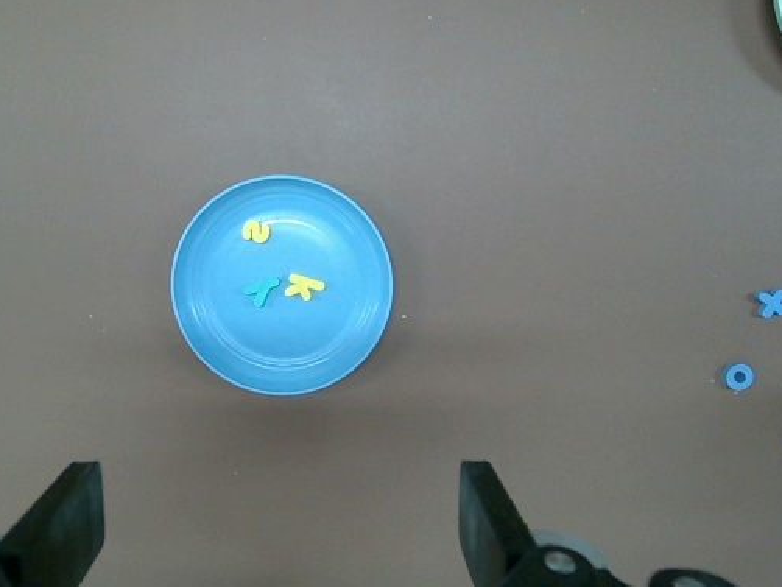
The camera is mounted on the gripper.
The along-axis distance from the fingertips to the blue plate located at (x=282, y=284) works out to 39 cm.
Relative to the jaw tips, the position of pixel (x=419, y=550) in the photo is lower.
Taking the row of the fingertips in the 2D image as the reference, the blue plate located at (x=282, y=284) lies above it.
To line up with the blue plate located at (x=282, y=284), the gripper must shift left.
